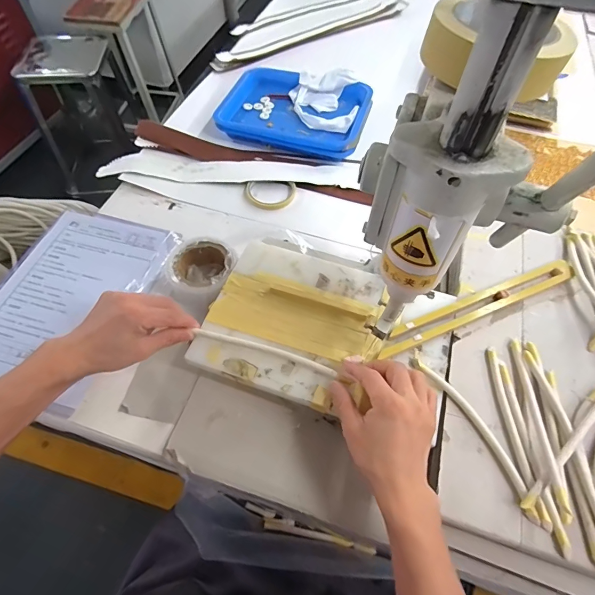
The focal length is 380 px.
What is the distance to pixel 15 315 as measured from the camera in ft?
1.780

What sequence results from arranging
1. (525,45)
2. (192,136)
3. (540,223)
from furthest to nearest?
(192,136)
(540,223)
(525,45)

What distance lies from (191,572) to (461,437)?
0.419m

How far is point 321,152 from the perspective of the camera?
0.724 meters

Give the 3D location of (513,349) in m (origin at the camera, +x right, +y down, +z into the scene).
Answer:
(0.258, 0.062, 0.457)

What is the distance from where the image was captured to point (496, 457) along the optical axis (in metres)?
0.394

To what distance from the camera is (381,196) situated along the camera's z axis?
0.295 m

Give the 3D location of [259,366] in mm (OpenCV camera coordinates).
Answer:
(-45, 81, 450)

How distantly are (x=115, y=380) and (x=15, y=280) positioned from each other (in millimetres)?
243

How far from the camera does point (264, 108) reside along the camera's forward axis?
2.549 feet

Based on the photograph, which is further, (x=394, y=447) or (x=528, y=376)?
(x=528, y=376)

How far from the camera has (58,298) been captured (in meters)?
0.561

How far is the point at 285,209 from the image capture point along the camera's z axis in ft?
2.187

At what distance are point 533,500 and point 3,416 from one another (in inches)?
20.24

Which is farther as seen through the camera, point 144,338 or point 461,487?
point 144,338

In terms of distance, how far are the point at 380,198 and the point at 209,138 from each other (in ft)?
1.869

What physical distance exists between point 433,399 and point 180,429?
29.8 cm

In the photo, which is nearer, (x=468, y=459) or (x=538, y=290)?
(x=468, y=459)

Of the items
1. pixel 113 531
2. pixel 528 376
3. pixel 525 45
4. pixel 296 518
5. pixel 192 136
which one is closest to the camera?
pixel 525 45

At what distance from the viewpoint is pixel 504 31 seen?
0.181m

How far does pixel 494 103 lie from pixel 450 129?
0.029m

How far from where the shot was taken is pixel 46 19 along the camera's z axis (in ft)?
4.998

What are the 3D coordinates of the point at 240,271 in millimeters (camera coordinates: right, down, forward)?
(-77, -36, 520)
